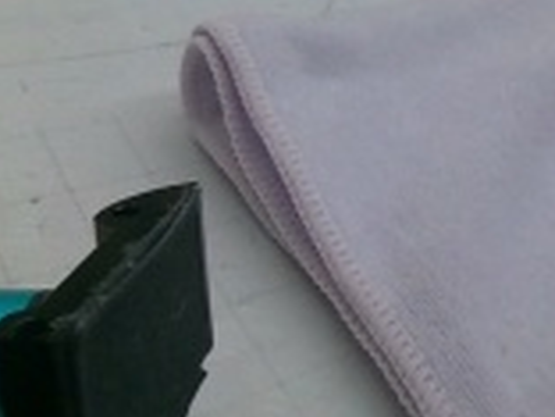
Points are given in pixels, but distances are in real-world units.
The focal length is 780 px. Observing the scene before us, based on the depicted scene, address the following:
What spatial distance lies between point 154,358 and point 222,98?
12.5cm

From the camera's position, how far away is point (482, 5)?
26.9 centimetres

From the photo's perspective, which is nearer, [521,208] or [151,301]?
[151,301]

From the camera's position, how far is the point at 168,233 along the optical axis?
0.09 meters

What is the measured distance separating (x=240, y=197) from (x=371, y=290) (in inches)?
1.94

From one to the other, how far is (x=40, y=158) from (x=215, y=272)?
5.6 cm

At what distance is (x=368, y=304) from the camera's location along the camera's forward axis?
0.17 metres

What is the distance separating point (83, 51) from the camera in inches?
9.54

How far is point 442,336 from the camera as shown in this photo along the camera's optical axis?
0.17m

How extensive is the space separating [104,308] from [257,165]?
12.1cm

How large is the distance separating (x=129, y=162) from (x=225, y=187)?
0.03m

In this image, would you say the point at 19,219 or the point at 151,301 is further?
the point at 19,219

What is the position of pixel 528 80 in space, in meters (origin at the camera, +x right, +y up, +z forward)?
(0.084, 0.043, 0.250)

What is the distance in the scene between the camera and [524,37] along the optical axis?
265 millimetres

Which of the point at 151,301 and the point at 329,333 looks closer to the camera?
the point at 151,301

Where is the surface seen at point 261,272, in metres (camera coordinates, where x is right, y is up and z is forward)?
(-0.003, -0.015, 0.184)

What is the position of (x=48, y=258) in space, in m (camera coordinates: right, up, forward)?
(-0.049, -0.011, 0.180)

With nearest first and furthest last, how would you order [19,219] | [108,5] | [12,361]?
[12,361], [19,219], [108,5]

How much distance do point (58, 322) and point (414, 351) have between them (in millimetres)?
103

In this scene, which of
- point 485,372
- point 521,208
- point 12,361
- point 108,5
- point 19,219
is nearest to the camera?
point 12,361

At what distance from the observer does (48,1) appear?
26.0 centimetres

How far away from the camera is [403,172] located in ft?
0.68

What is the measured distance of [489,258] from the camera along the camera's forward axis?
0.19 meters
